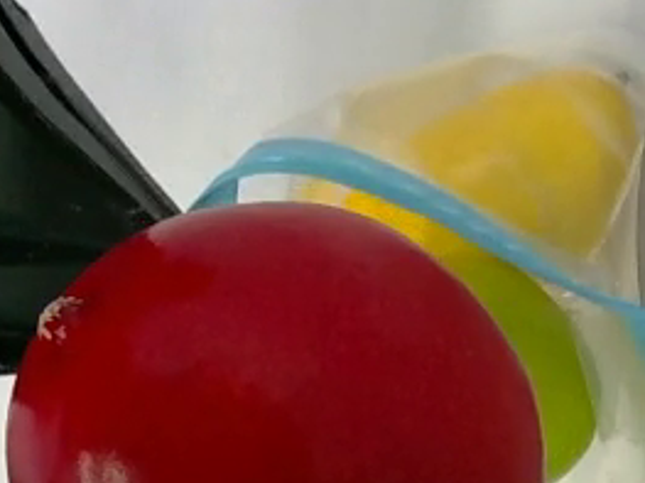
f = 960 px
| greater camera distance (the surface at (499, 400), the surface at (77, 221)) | the surface at (77, 221) |
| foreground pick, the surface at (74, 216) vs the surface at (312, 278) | the surface at (312, 278) |
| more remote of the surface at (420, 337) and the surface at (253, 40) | the surface at (253, 40) |
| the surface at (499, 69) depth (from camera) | 382 millimetres |
